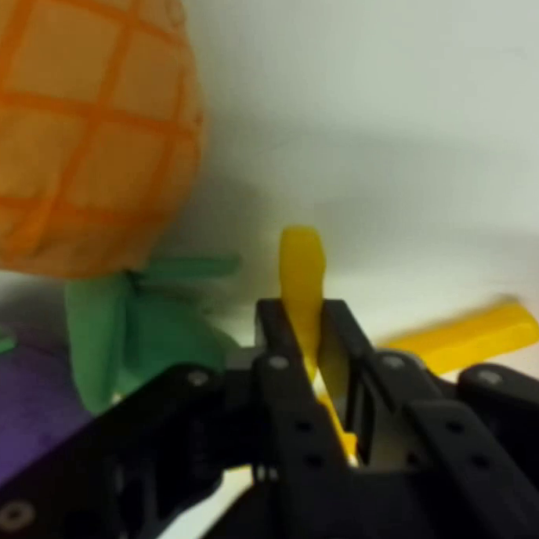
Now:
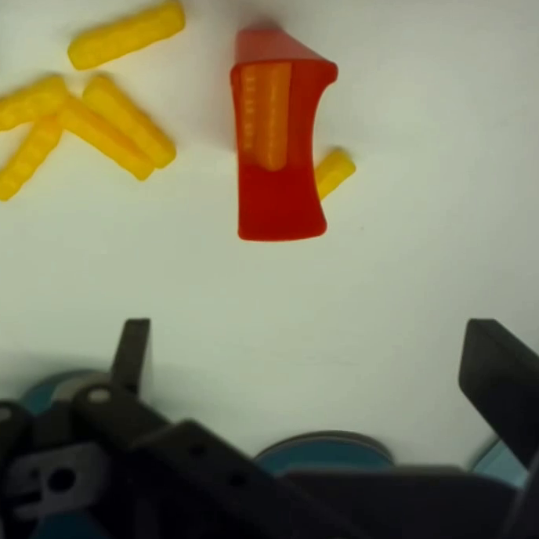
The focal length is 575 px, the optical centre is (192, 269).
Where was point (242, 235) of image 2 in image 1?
out of view
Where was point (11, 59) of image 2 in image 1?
hidden
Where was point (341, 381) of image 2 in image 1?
out of view
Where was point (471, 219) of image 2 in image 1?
out of view
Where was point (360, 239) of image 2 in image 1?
out of view
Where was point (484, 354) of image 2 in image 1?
on the gripper
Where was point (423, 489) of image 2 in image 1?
on the gripper
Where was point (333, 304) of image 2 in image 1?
out of view
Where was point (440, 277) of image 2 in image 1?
out of view
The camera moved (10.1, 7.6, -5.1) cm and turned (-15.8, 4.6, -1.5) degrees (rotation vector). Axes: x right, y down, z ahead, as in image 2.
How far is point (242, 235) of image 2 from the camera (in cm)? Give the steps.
Match in image 1: out of view, so can't triangulate
Depth ≈ 24.6 cm
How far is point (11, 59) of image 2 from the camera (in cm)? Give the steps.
Match in image 1: hidden, so can't triangulate
Depth ≈ 26.1 cm
